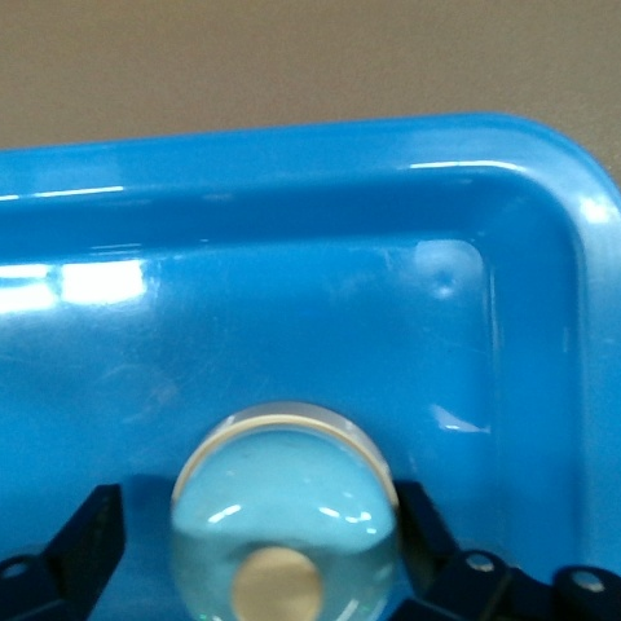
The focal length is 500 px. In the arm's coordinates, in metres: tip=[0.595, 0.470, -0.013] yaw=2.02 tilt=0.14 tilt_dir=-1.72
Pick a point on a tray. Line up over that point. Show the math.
Tray: pixel (427, 278)
Spot straight below the gripper: (258, 494)
Gap right in the picture ≈ 0.053 m
Gap up in the picture ≈ 0.070 m
Picture right, in the arm's axes = (cos(yaw), sin(yaw)) = (cos(2.02), sin(2.02)) = (-0.434, 0.901)
Picture up, in the arm's axes = (-sin(yaw), cos(yaw)) = (-0.901, -0.434)
Move = gap right · picture right + gap up · picture up = 0.053 · (-0.434, 0.901) + 0.070 · (-0.901, -0.434) = (-0.086, 0.017) m
New position = tip + move = (0.595, 0.470) + (-0.086, 0.017) = (0.509, 0.487) m
Distance to move = √((-0.086)² + 0.017²) = 0.088 m
Lined up before the move (within 0.02 m)? 0.088 ≥ 0.02, so no
